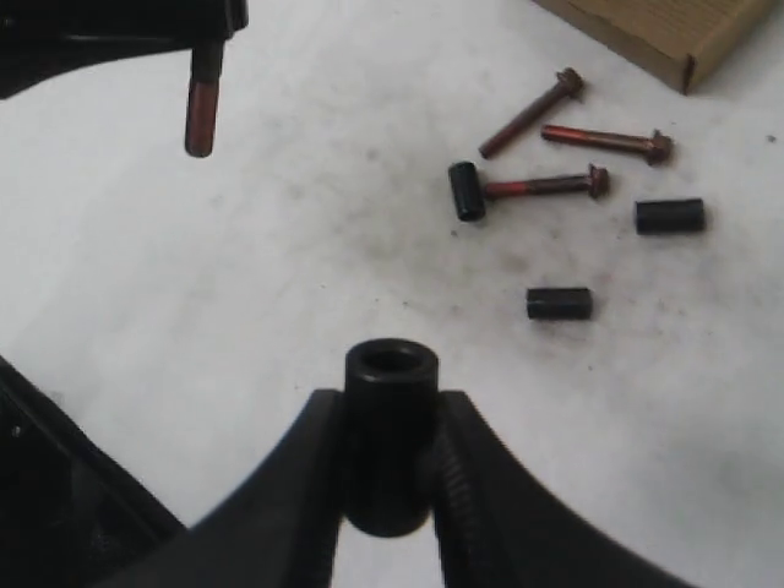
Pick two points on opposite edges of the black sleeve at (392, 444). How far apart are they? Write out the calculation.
Real size ~ 3.6 cm
Endpoints: (392, 338), (392, 537)
Size in the image = 537 - 338 = 199 px
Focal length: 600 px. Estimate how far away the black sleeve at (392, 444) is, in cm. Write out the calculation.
Depth = focal length * real size / size in the image = 600 * 3.6 / 199 = 10.9 cm
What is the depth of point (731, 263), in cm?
32.3
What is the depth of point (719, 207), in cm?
33.2
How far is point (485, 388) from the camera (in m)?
0.356
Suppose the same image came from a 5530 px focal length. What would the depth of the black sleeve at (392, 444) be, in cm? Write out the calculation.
Depth = focal length * real size / size in the image = 5530 * 3.6 / 199 = 100.0 cm
